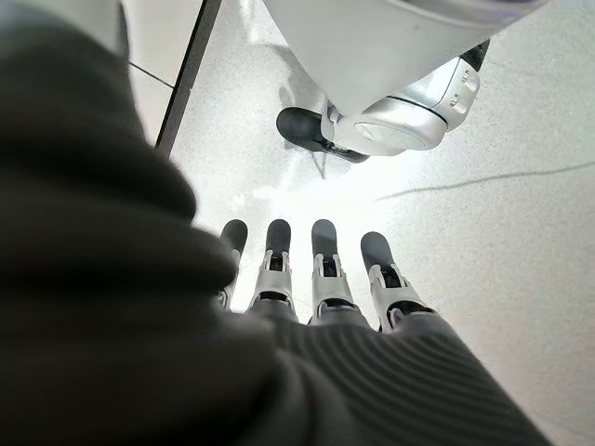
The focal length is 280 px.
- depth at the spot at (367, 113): 0.237 meters.
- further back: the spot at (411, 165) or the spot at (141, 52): The spot at (411, 165).
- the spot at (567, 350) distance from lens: 0.558 meters.
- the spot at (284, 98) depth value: 0.556 meters.
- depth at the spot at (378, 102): 0.228 meters.
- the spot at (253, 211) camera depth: 0.602 meters.
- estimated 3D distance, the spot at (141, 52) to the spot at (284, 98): 0.267 meters.
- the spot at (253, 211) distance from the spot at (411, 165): 0.335 meters.
